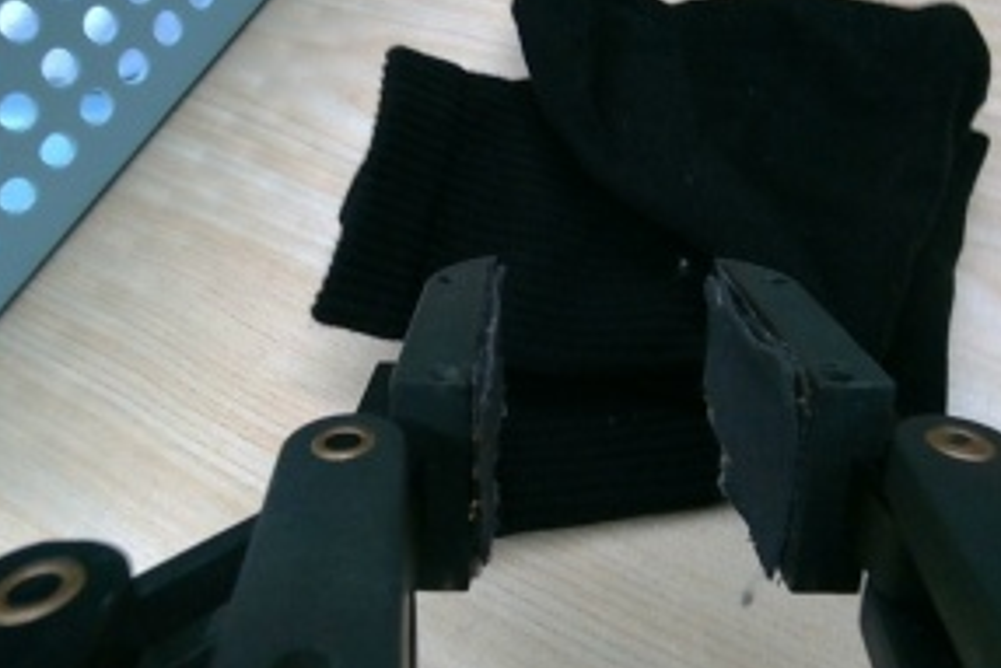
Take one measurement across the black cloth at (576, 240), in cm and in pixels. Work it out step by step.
True span ≈ 13.8 cm
Endpoints: (349, 200), (948, 306)
Span in pixels = √((948 - 349)² + (306 - 200)²) = 608 px
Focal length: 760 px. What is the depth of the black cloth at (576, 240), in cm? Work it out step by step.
Depth = focal length × true span / span in pixels = 760 × 13.8 / 608 = 17.2 cm
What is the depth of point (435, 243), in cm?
18.4
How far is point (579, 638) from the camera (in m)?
0.15
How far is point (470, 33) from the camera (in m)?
0.23
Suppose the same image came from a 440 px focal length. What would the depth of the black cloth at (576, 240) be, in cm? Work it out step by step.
Depth = focal length × true span / span in pixels = 440 × 13.8 / 608 = 10.0 cm
